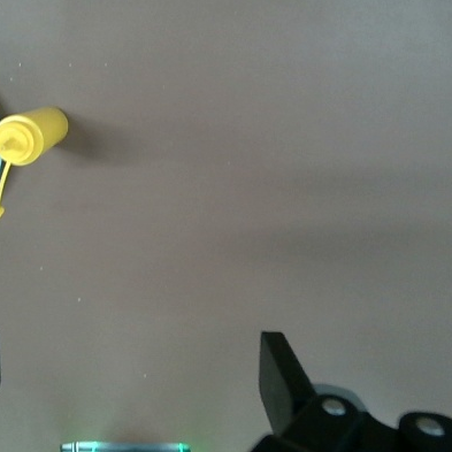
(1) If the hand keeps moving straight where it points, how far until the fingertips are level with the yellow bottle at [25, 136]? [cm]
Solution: 25.5 cm
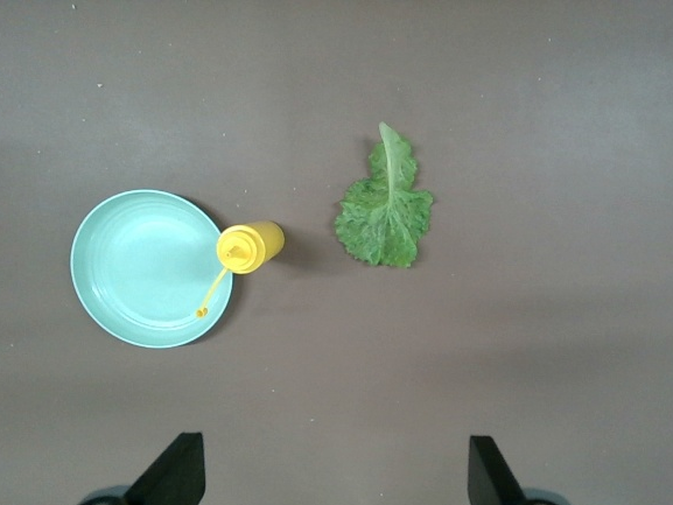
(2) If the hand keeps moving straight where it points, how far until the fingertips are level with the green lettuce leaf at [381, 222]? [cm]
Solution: 41.1 cm
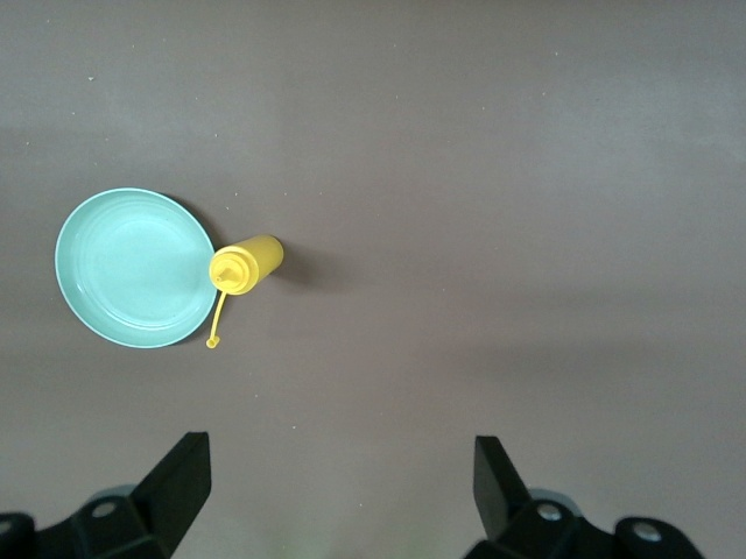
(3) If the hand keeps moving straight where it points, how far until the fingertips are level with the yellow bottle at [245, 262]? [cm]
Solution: 26.5 cm
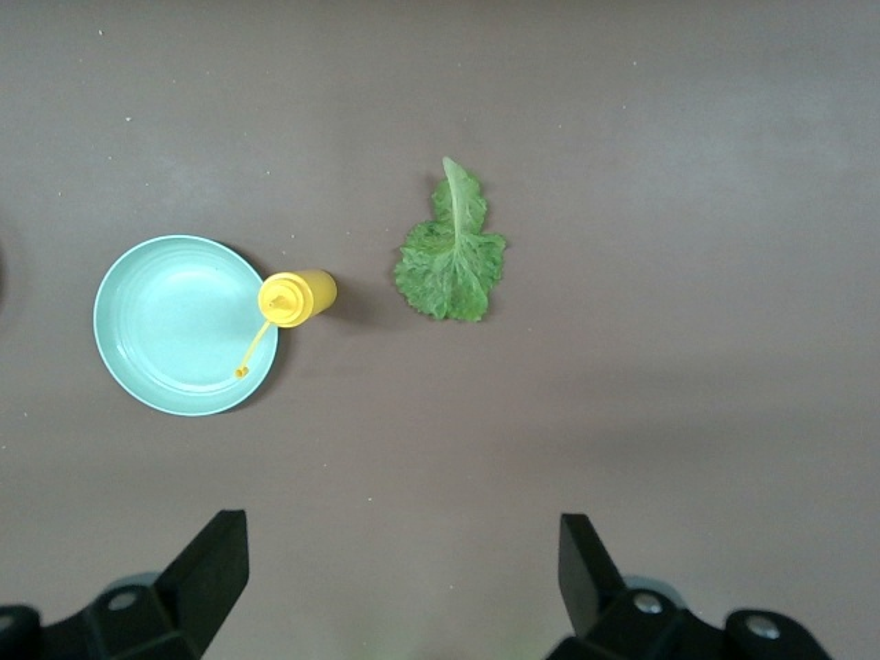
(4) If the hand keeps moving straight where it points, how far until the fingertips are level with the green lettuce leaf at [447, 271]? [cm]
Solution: 43.0 cm
